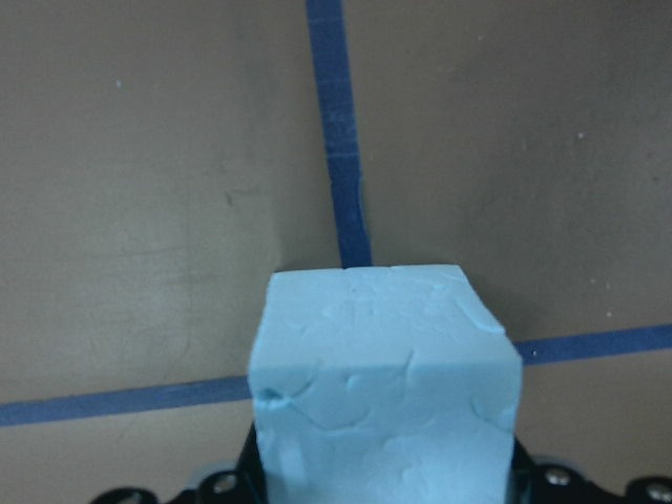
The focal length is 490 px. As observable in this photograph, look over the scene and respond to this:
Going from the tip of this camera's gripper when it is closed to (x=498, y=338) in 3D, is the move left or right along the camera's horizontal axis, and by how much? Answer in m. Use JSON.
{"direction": "right", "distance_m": 0.025}

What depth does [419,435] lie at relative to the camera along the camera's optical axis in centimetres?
10.7

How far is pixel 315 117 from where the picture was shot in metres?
0.14

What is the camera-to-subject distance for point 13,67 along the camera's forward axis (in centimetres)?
13.7

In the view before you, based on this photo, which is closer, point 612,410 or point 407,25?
point 407,25

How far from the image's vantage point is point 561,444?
18.4 cm

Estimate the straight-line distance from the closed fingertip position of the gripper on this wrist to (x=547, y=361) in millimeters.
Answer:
66

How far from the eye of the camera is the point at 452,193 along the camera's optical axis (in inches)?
5.92

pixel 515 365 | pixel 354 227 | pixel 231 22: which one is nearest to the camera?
pixel 515 365

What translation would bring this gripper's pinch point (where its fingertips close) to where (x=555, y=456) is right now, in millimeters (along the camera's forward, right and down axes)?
(25, 71, 20)

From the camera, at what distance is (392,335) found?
11.4 cm

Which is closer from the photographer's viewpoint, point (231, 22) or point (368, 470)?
point (368, 470)

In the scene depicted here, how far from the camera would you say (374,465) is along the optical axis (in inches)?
4.36

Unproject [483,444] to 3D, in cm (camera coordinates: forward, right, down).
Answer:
(10.9, 3.2, 4.3)

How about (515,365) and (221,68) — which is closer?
(515,365)

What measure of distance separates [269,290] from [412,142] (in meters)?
0.06

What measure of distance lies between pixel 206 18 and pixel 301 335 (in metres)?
0.09

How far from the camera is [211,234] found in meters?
0.15

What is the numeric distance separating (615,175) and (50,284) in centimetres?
18.2

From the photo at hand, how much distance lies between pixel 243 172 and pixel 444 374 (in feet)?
0.28

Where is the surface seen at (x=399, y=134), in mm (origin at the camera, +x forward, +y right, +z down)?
(144, 18, -35)

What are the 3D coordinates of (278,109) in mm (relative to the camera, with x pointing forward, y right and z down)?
(141, -17, -41)

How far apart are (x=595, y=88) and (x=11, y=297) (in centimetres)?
19.4

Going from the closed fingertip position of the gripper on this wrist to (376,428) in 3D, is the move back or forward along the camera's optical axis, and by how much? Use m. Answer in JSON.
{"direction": "back", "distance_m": 0.053}

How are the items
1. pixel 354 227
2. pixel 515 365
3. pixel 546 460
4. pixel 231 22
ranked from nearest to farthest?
pixel 515 365
pixel 231 22
pixel 354 227
pixel 546 460

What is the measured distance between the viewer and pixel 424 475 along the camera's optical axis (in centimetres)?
11.2

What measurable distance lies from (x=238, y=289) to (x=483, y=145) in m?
0.09
